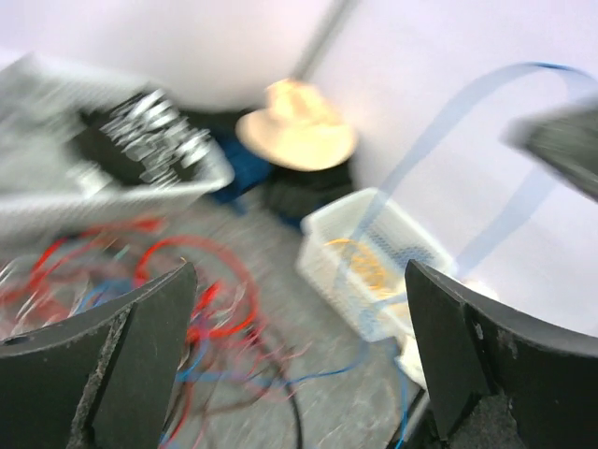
The camera is separated from the point at (209, 41) by 70.2 centimeters.
The point at (408, 375) has a depth from the camera of 64.7 centimeters.
A straight line from the point at (316, 203) to the point at (126, 362) would be 66.2 centimeters long.
Between the point at (316, 203) and the point at (41, 48), the lens is nearest to the point at (41, 48).
Between the point at (126, 362) and the point at (395, 78), the one closer to the camera is the point at (126, 362).
The point at (391, 198) appears at a camera distance of 88.6 centimeters.
